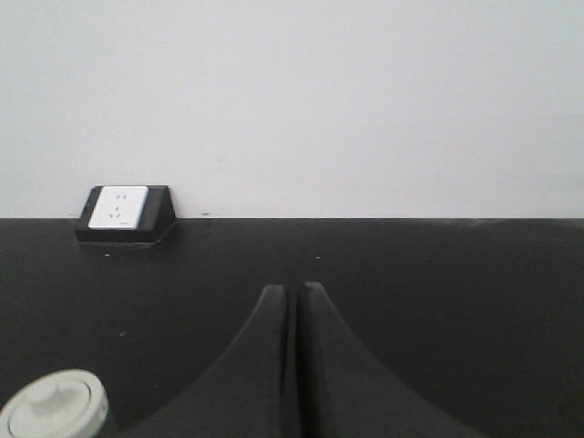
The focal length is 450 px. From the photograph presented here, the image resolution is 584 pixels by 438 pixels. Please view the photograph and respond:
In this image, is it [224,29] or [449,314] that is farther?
[224,29]

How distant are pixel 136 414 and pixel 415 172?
533 millimetres

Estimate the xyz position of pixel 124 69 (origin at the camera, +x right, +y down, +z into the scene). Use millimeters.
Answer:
(-274, -220, 740)

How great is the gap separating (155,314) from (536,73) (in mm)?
628

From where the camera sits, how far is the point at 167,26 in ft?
2.284

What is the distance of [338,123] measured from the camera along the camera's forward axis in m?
0.728

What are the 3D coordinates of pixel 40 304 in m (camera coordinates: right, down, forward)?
(-0.355, 0.140, 0.641)

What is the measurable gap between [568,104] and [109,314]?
0.714 m

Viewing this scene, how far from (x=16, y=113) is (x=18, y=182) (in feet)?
0.464

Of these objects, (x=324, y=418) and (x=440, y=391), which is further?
(x=440, y=391)

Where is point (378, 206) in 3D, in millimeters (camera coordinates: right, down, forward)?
(148, 4, 785)

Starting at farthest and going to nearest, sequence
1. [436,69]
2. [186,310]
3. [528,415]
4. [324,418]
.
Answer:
[436,69] > [186,310] > [528,415] > [324,418]

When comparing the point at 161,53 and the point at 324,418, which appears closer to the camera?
the point at 324,418

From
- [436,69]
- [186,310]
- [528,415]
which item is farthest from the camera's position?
[436,69]

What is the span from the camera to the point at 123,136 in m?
0.797

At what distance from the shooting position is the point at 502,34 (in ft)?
2.085

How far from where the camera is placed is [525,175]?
72.7cm

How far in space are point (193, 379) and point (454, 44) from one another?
1.840 feet

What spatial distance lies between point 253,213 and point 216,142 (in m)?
0.144

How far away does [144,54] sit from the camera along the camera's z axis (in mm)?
722

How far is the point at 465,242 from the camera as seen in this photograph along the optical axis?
0.700 meters

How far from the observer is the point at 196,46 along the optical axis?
2.307 ft

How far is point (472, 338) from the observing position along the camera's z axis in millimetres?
517
